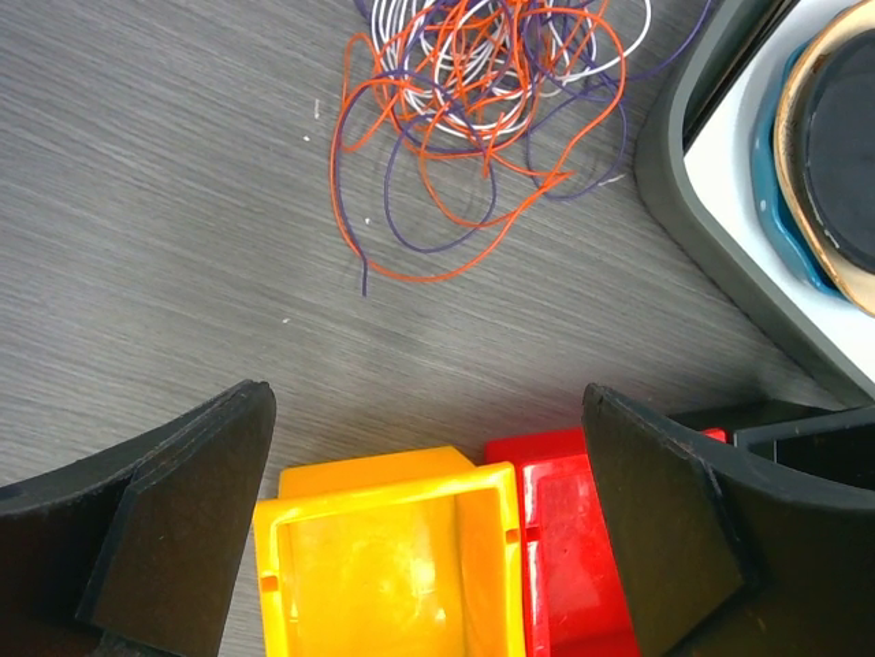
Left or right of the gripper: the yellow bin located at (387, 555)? left
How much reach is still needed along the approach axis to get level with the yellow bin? 1.9 centimeters
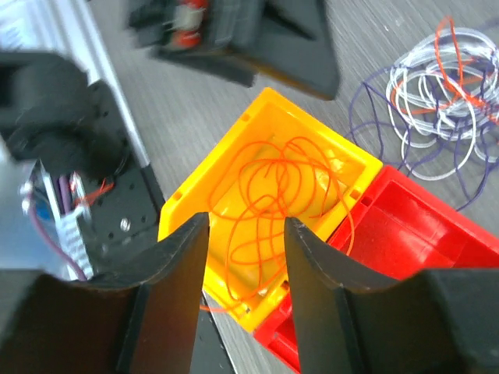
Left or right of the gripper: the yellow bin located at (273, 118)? right
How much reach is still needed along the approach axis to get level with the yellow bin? 14.8 centimeters
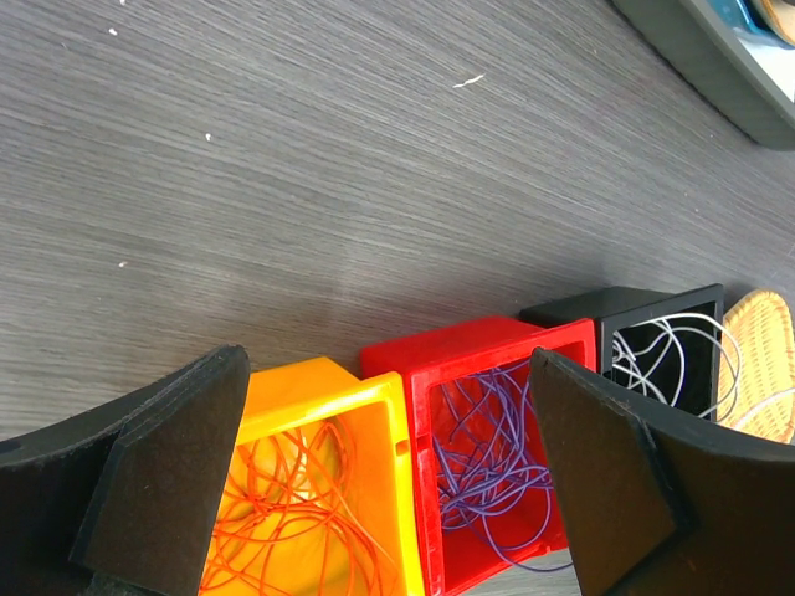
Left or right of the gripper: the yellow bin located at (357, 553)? left
